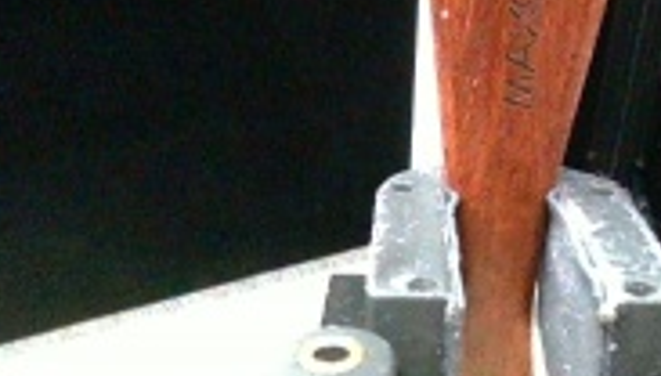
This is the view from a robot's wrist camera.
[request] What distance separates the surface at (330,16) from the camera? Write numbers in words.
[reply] one hundred nine centimetres
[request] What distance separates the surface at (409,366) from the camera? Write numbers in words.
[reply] eight centimetres
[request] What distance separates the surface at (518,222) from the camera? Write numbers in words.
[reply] nine centimetres
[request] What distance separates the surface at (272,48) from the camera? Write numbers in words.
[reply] one hundred eight centimetres
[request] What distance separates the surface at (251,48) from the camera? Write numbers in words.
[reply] one hundred six centimetres
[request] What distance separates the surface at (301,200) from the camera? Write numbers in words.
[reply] one hundred twenty centimetres
